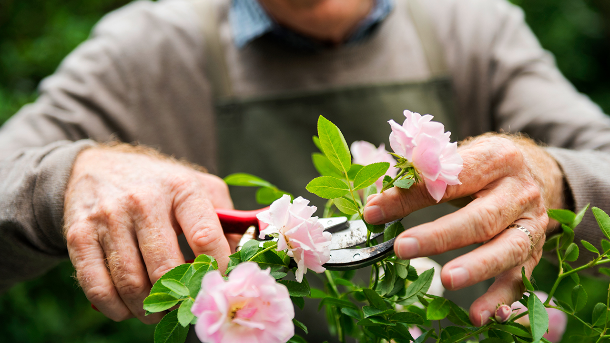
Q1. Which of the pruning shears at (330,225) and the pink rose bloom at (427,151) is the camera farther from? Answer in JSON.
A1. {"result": "pruning shears"}

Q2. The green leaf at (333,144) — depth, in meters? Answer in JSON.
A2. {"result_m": 0.296}

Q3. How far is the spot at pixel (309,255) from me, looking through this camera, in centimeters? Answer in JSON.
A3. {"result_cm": 27.8}

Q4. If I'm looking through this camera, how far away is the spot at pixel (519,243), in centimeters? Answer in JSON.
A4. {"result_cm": 31.6}

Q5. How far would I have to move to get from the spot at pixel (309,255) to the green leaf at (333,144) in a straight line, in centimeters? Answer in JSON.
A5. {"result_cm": 6.8}

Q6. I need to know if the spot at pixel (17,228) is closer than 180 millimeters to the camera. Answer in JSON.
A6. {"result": false}

